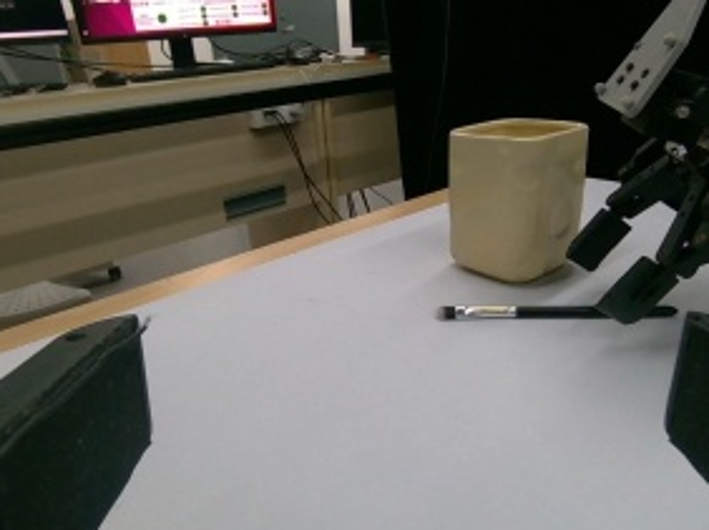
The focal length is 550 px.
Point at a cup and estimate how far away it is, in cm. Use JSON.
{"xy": [519, 156], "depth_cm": 36.7}
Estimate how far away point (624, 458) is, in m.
0.241
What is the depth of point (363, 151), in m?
1.852
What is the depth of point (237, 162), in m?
1.589
